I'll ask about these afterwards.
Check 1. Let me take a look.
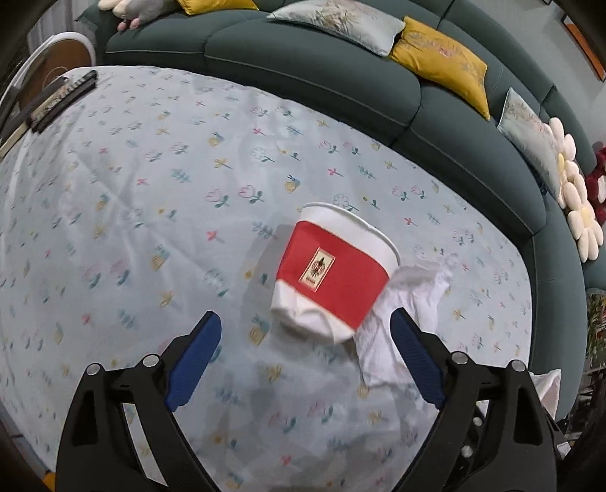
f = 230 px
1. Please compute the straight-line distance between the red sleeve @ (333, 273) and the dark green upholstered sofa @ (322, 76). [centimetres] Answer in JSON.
{"estimate_cm": 61.3}
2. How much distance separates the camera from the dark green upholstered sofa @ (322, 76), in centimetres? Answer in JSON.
{"estimate_cm": 52.3}
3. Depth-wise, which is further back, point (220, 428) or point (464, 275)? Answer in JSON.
{"estimate": "point (464, 275)"}
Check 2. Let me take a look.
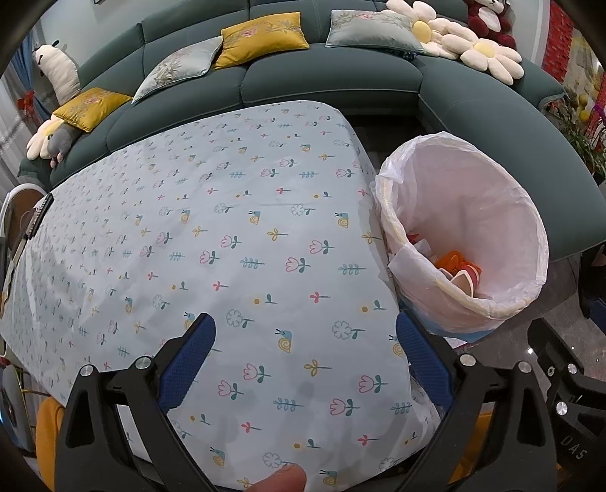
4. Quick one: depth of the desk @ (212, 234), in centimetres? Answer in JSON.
{"estimate_cm": 25.4}
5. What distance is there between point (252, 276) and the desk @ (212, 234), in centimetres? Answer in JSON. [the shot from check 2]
{"estimate_cm": 7.6}
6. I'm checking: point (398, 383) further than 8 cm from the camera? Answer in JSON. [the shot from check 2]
{"estimate": true}
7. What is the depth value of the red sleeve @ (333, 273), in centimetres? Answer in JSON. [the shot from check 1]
{"estimate_cm": 15.6}
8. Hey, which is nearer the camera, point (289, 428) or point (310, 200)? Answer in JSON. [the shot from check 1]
{"estimate": "point (289, 428)"}
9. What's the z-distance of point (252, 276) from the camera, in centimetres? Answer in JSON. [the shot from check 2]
{"estimate_cm": 22.3}
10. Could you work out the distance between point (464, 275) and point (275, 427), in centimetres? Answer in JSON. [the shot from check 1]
{"estimate_cm": 25.2}
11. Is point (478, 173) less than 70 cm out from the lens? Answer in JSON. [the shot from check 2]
{"estimate": true}
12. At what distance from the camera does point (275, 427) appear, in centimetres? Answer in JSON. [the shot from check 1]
{"estimate_cm": 13.4}
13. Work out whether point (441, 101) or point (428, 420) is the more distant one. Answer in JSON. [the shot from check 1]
{"estimate": "point (441, 101)"}
